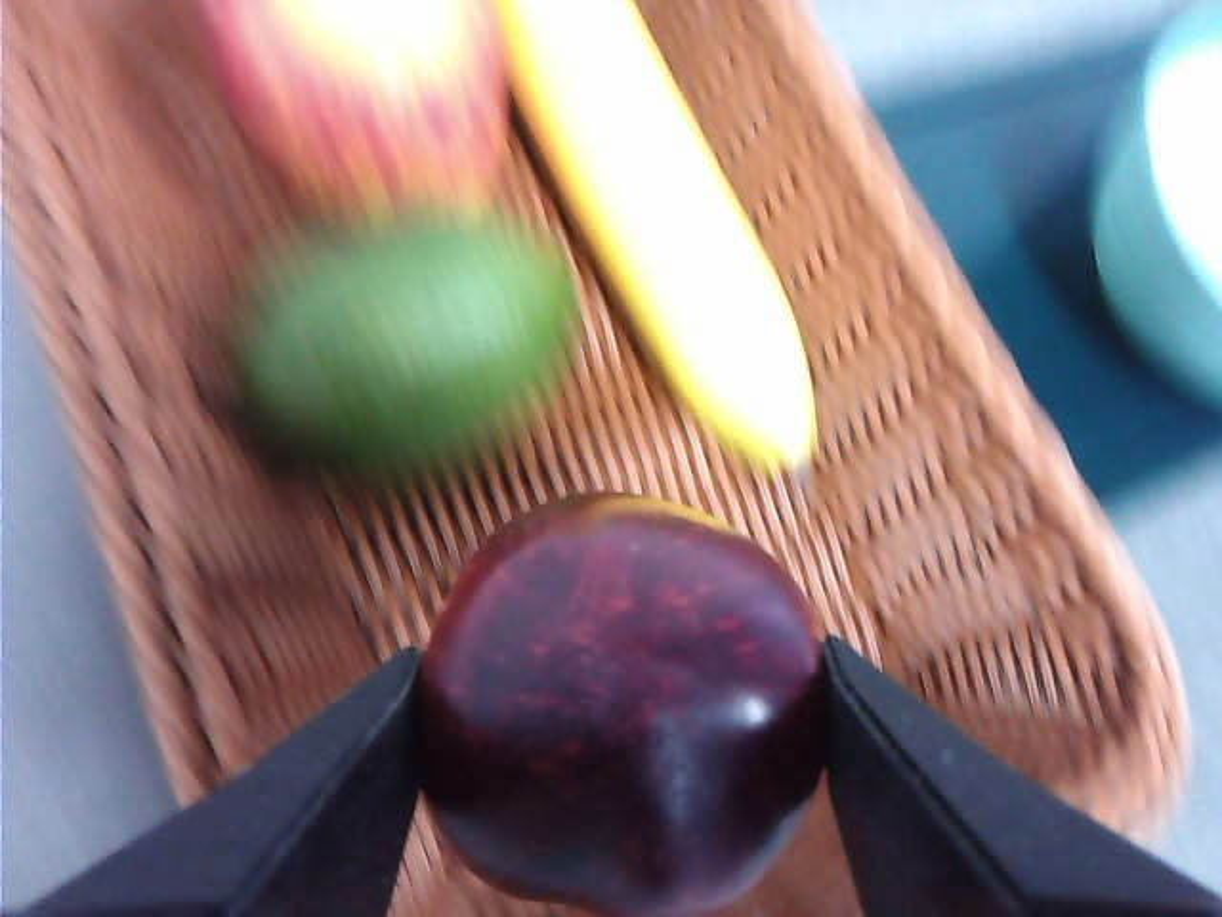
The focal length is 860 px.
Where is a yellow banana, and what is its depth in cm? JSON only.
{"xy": [659, 218], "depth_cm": 22.5}
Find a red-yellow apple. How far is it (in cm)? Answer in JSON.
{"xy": [365, 86], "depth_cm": 19.4}
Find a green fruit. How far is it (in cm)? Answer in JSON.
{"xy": [405, 342], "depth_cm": 18.8}
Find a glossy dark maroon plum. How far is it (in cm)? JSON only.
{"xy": [625, 698], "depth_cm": 9.9}
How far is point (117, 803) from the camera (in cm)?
20.2
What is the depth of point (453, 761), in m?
0.104
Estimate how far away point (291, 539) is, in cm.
20.7
